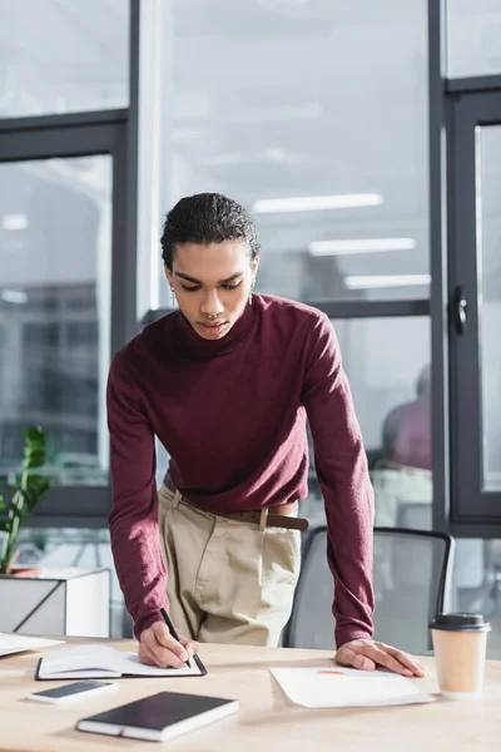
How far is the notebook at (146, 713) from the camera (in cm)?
111.3
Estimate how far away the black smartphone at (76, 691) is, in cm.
126.1
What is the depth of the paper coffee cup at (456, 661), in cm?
124.4
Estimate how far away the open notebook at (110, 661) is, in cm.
141.1
